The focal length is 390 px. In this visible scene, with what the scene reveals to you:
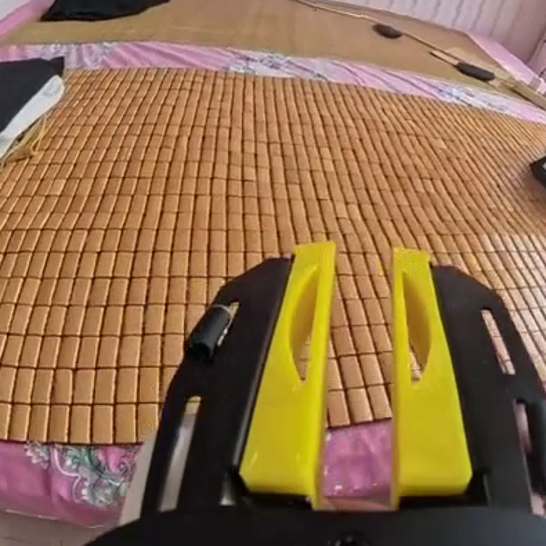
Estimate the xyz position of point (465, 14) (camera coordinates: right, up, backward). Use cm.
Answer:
(119.1, 171.7, -197.4)

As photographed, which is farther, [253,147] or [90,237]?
[253,147]

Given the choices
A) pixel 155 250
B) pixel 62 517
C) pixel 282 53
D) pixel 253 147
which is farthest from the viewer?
pixel 282 53

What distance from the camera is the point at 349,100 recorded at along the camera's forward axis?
1.000 metres

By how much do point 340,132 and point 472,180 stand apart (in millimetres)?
342

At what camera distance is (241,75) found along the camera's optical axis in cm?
103.5

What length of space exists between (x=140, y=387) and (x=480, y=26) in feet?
9.312

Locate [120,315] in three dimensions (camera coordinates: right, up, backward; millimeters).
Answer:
(-206, -58, -512)

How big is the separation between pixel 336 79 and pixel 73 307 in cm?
98.7

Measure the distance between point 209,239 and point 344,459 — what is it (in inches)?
14.74

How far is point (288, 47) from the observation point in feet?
4.081

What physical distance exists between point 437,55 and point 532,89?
0.462 meters

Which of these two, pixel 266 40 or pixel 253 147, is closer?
pixel 253 147

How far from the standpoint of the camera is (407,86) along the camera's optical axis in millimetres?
1155

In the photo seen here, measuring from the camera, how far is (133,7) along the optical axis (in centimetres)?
138.8

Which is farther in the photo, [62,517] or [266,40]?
[266,40]

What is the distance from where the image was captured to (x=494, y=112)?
1.126m

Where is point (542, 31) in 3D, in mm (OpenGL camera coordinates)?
(1851, 1750, -1961)

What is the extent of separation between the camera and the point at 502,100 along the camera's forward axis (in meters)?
1.253

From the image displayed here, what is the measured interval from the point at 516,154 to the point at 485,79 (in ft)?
2.144

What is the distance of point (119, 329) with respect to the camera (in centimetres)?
49.8

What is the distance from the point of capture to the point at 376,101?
40.17 inches

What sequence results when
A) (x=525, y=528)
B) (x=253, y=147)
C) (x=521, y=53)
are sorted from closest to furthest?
(x=525, y=528) → (x=253, y=147) → (x=521, y=53)
